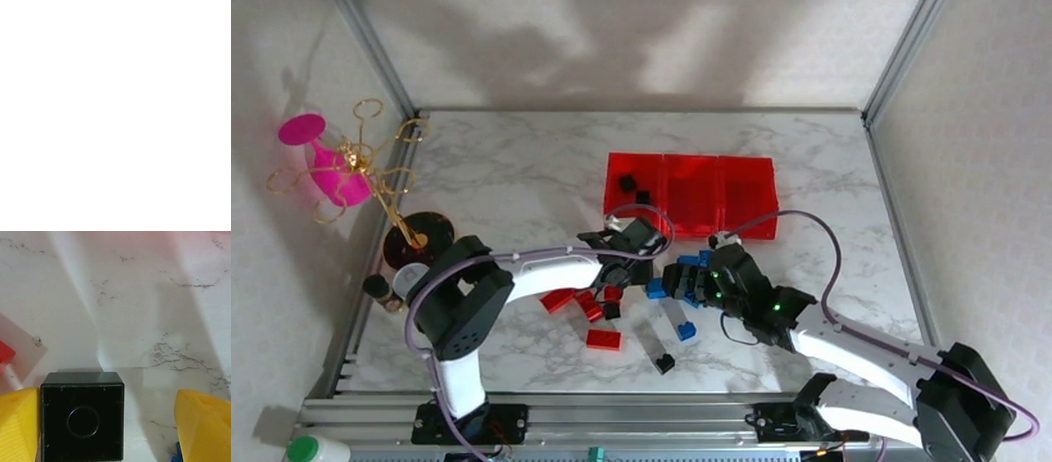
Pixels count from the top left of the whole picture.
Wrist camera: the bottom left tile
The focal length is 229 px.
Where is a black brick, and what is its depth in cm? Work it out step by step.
Pixel: (83, 418)
Opposite edges: (41, 418), (123, 418)
Size in the image = 123 - 41 = 82 px
Actual size ≈ 3.1 cm
Distance from the camera = focal length × actual size / size in the image = 229 × 3.1 / 82 = 8.7 cm
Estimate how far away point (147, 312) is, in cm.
11.1
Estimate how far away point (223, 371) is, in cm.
11.7
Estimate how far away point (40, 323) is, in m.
0.106
